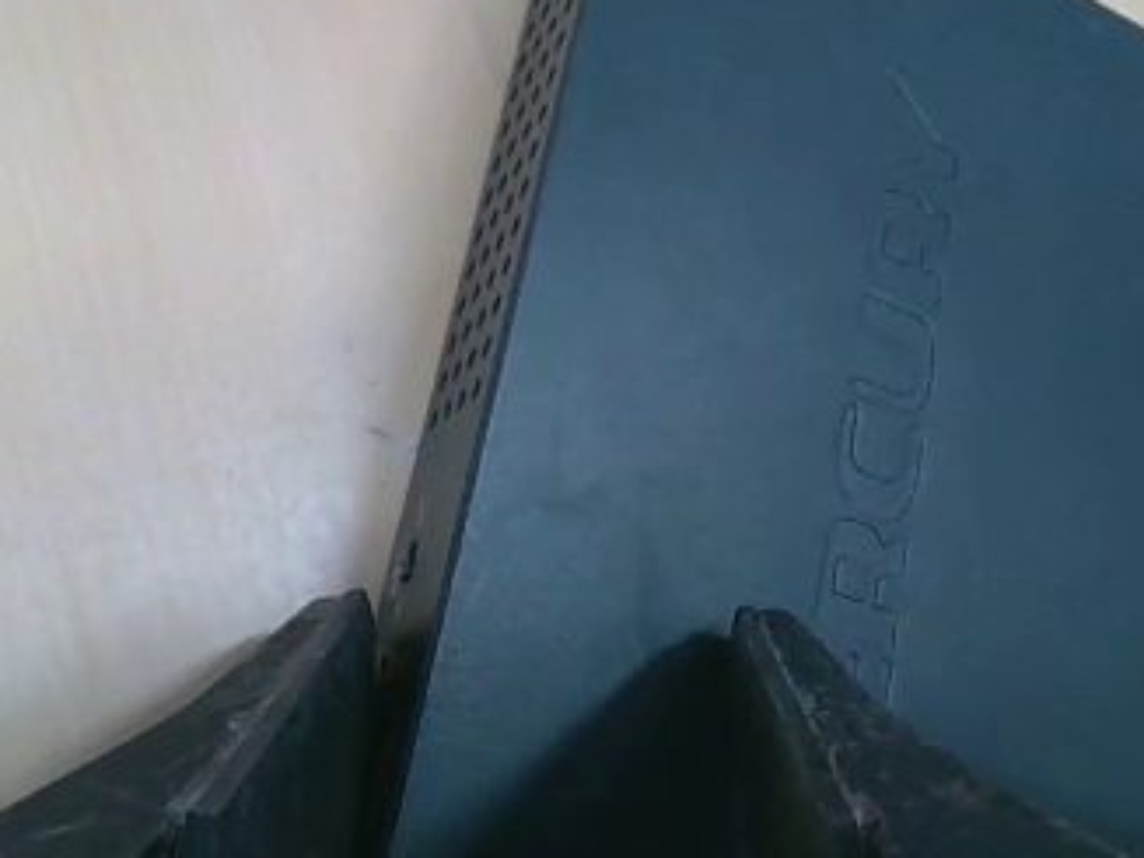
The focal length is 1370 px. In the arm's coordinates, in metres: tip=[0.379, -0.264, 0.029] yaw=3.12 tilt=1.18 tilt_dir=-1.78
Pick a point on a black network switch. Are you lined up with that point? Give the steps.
Black network switch: pixel (816, 397)
Spot straight below the gripper: (561, 635)
Gap right in the picture ~ 0.027 m
Gap up in the picture ~ 0.028 m
Picture right, in the arm's axes = (cos(yaw), sin(yaw)) = (cos(3.12), sin(3.12)) = (-1.000, 0.022)
Picture up, in the arm's axes = (-sin(yaw), cos(yaw)) = (-0.022, -1.000)
Move = gap right * picture right + gap up * picture up = 0.027 * (-1.000, 0.022) + 0.028 * (-0.022, -1.000) = (-0.028, -0.027) m
Target = tip + move = (0.379, -0.264) + (-0.028, -0.027) = (0.351, -0.291) m
Distance to move = sqrt((-0.028)**2 + (-0.027)**2) = 0.039 m
Lined up (within 0.02 m)? 0.039 >= 0.02, so no
